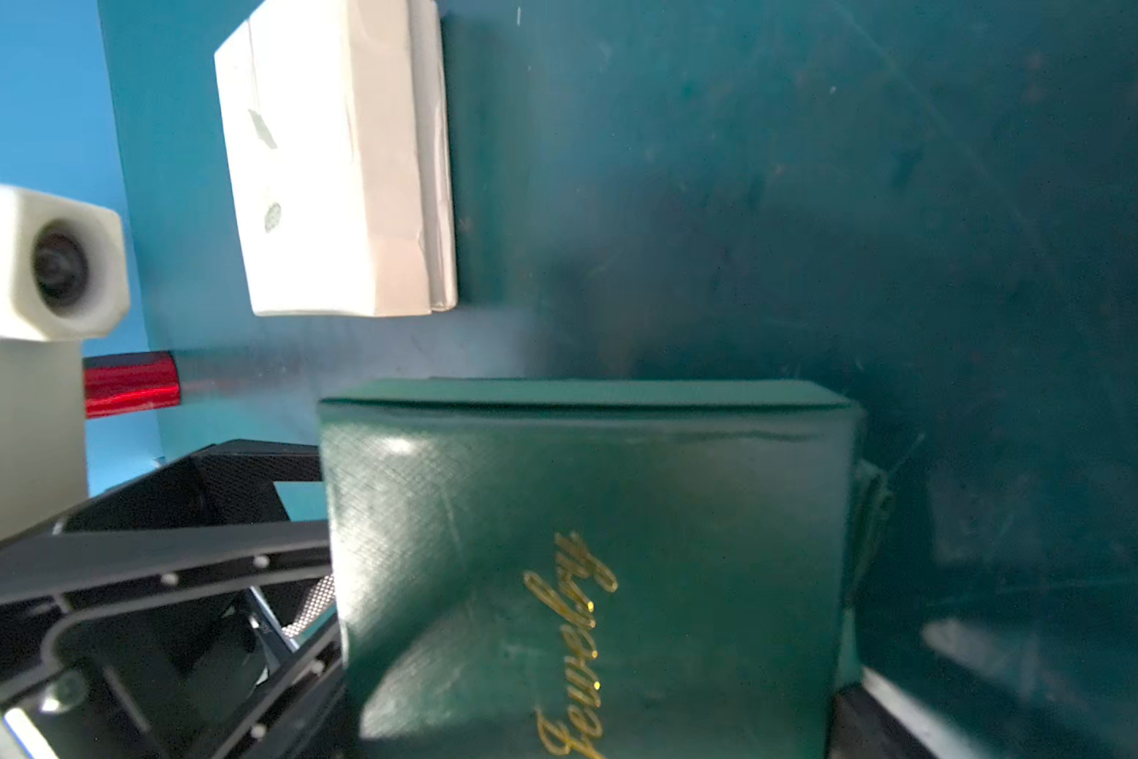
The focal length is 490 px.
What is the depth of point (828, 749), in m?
0.079
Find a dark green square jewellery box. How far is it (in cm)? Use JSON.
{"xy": [590, 541], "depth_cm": 7.3}
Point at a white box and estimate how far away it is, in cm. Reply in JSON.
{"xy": [332, 89], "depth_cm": 13.2}
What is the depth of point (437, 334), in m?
0.178
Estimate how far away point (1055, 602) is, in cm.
8.2
